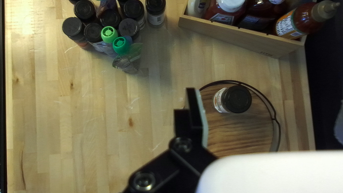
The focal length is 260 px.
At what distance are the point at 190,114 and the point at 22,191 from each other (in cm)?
65.0

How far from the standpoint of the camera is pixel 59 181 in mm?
618

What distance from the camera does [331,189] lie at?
7.0cm

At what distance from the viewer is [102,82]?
0.640 metres

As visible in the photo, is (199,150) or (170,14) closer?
(199,150)

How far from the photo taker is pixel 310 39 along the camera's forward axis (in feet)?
2.930

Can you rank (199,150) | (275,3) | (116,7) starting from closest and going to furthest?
(199,150) < (275,3) < (116,7)

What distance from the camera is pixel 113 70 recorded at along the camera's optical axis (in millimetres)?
643

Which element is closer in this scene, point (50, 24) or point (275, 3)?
point (275, 3)

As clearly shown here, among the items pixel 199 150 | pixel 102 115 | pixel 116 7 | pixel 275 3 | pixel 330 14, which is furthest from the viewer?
pixel 102 115

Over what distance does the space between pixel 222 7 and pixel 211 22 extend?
60 millimetres

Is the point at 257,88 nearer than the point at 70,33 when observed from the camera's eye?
No

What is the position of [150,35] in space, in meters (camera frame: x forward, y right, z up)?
(0.654, -0.054, 0.156)

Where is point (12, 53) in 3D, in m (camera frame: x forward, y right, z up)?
(0.634, -0.397, 0.107)

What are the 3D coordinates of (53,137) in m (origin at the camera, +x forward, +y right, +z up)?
(0.625, -0.287, -0.101)

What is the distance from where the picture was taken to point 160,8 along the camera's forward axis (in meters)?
0.552

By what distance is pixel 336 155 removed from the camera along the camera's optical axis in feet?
0.264

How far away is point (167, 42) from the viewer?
2.149 ft

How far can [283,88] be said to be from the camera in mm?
661

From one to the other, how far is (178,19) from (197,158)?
605 millimetres

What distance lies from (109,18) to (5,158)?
0.422m

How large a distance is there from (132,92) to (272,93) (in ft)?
1.168

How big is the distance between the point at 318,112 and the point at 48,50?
0.844 meters
